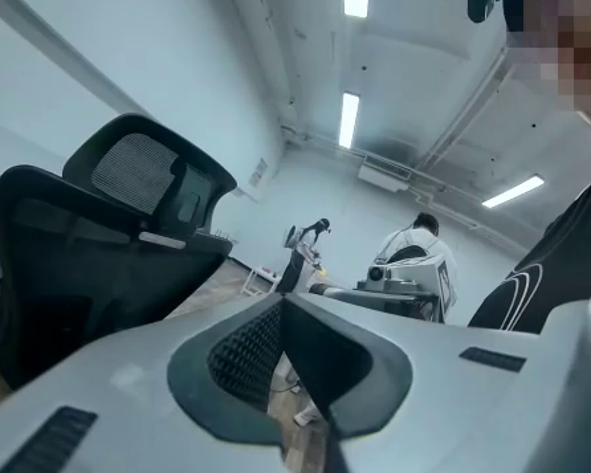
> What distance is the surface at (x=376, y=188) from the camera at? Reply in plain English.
From the lens, the surface at (x=376, y=188) is about 3.65 metres away.
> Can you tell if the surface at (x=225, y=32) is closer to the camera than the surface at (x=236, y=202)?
yes
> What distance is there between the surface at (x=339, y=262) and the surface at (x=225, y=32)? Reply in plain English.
From the surface at (x=339, y=262) to the surface at (x=225, y=32) it is 3.79 metres.
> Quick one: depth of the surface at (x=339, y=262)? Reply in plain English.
The surface at (x=339, y=262) sits 3.68 metres from the camera.
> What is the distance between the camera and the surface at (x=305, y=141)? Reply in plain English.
Relative to the camera, the surface at (x=305, y=141) sits at a depth of 3.54 metres.
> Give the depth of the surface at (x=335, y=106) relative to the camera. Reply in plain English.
The z-distance from the camera to the surface at (x=335, y=106) is 2.54 metres.
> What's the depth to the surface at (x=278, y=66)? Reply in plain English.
The estimated depth of the surface at (x=278, y=66) from the camera is 1.97 metres.
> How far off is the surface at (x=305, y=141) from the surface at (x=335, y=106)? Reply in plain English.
The surface at (x=335, y=106) and the surface at (x=305, y=141) are 1.09 metres apart.
